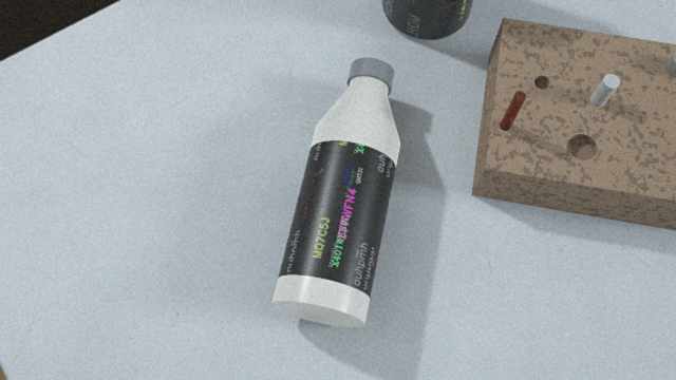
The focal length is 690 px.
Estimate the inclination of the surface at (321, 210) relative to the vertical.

about 70°

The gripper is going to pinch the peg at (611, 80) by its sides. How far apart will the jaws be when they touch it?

about 1.0 centimetres

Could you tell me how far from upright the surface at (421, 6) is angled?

about 0°

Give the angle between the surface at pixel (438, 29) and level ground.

about 90°

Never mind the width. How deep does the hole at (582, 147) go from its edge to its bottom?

about 0.8 centimetres

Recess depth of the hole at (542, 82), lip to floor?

about 0.8 centimetres

